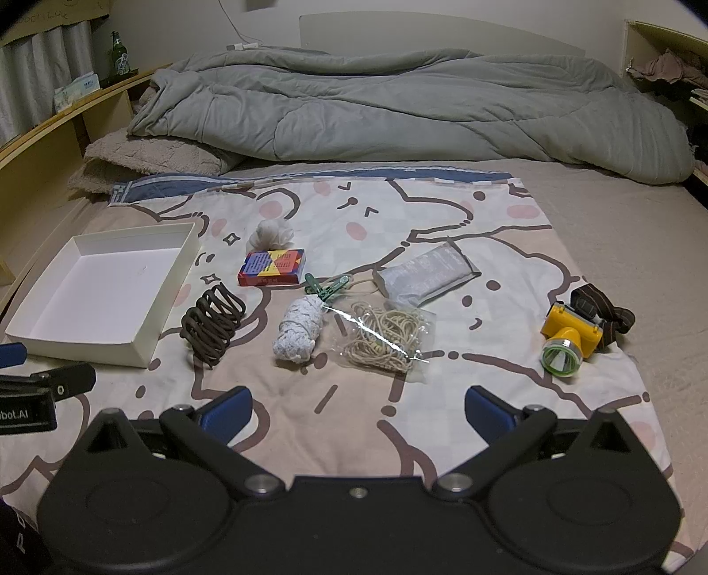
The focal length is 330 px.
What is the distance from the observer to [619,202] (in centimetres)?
62.2

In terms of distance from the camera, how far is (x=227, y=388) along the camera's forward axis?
0.333m

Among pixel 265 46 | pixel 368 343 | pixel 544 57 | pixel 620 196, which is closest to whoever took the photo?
pixel 368 343

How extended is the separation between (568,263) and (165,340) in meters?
0.598

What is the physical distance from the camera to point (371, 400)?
32.3cm

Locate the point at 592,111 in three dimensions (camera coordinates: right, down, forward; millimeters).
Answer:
(718, -608, 697)

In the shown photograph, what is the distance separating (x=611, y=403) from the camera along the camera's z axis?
0.283 meters

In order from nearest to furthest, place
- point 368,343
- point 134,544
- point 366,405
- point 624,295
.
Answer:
point 134,544
point 366,405
point 368,343
point 624,295

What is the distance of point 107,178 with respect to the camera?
66.6 cm

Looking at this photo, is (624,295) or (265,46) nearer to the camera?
(624,295)

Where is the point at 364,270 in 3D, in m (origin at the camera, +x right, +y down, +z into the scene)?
(0.004, -0.052, 0.465)

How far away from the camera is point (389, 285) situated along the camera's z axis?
0.414 metres

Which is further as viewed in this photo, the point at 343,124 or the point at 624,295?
the point at 343,124

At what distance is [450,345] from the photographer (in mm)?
369

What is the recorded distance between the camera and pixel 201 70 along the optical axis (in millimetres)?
752

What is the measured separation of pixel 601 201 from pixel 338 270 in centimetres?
67.0

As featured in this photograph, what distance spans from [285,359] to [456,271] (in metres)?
0.254

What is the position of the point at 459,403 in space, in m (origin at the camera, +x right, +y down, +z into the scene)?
(0.101, 0.098, 0.316)

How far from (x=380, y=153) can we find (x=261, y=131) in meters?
0.301

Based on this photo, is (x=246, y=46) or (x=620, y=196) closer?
(x=620, y=196)

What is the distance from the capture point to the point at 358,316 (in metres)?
0.393

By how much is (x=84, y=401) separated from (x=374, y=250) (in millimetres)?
476

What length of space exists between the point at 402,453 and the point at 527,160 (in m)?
0.833
